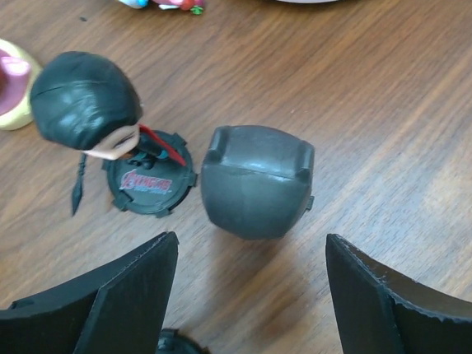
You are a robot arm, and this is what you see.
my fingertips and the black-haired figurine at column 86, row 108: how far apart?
3.4 inches from the fingertips.
